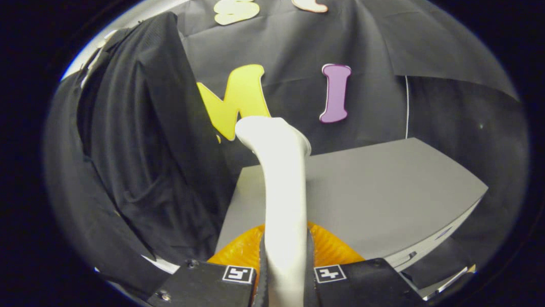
In this image, the depth of point column 301, row 237 is roughly 3.9 inches.
The camera depth at point column 283, row 115 is 25.9 inches.
As the crow flies, point column 187, row 121 to point column 322, row 219 is 10.0 inches.
Measured from the camera, the closer of point column 160, row 176 and point column 187, row 121 is point column 160, row 176.
The picture puts point column 169, row 131 at a depth of 7.8 inches.
